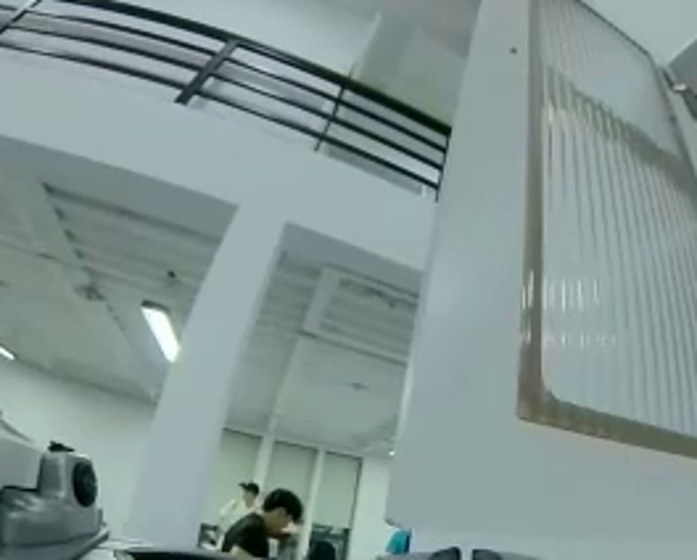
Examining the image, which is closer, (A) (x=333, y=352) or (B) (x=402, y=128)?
(B) (x=402, y=128)

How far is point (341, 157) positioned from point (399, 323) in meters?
1.097

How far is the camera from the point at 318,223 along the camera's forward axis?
1816 mm

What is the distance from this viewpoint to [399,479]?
118 mm

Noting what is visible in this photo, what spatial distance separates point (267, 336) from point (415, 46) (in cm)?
271.0

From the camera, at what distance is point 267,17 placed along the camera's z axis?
303.4 cm

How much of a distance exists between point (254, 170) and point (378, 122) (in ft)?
3.319

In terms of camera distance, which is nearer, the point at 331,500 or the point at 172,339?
the point at 172,339

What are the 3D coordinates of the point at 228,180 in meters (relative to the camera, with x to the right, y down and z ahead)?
(-0.524, -0.431, 1.809)

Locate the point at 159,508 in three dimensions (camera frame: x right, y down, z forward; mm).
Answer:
(-656, 697, 1177)

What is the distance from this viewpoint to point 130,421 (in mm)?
4971

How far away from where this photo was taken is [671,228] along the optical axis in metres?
0.242

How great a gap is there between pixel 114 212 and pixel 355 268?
5.191ft

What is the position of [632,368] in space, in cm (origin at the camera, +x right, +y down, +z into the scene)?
(14.4, 4.2, 16.6)

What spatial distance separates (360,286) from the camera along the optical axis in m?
2.295

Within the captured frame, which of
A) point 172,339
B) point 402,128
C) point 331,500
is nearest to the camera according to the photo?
point 402,128

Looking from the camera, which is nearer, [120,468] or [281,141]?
[281,141]

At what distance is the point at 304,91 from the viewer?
242.9 cm

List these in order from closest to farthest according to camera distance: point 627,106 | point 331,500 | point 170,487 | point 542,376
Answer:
point 542,376
point 627,106
point 170,487
point 331,500

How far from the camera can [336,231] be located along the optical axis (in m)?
1.824

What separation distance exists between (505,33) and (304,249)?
1669 millimetres

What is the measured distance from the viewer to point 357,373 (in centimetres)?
343.3

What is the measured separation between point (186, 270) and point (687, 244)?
291.3 centimetres
